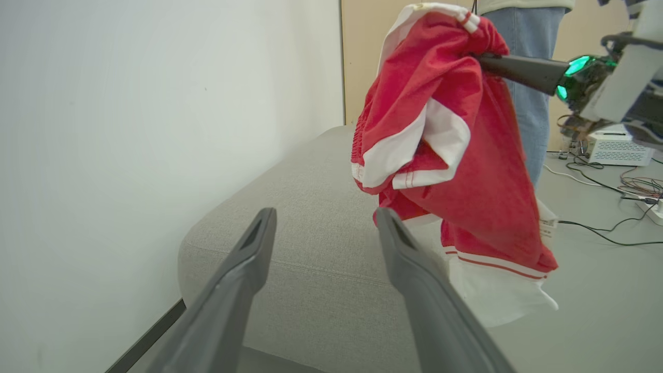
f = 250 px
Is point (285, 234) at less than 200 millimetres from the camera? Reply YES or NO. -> NO
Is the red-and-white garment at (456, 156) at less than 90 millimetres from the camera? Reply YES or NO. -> NO
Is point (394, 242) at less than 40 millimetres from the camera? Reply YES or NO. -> NO
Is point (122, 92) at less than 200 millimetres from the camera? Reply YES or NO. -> NO
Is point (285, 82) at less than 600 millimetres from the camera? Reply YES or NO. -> NO
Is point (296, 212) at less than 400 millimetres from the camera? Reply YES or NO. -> NO
